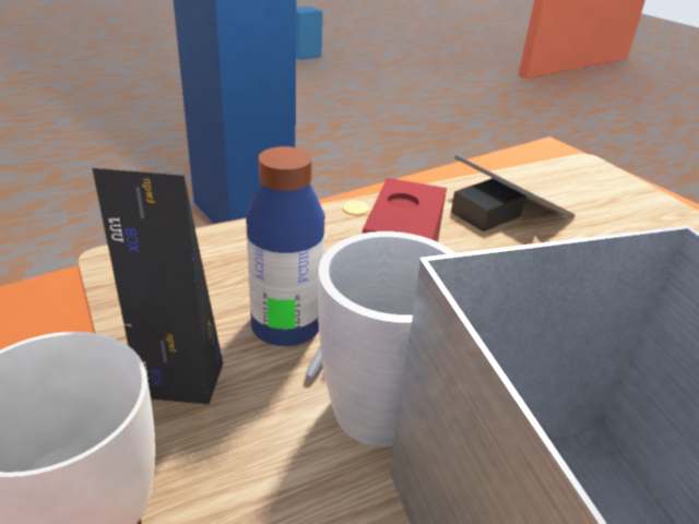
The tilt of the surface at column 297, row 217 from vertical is 24 deg.
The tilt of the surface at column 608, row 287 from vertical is 0 deg.
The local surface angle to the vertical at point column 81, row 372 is 2 deg.
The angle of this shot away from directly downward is 56 deg.
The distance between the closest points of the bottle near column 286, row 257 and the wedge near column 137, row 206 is 31 millimetres.
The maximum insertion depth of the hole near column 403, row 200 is 4 millimetres.
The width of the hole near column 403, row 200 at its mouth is 25 millimetres.
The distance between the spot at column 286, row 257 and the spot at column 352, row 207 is 200 millimetres.
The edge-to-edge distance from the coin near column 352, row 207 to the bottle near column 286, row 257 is 133 millimetres.
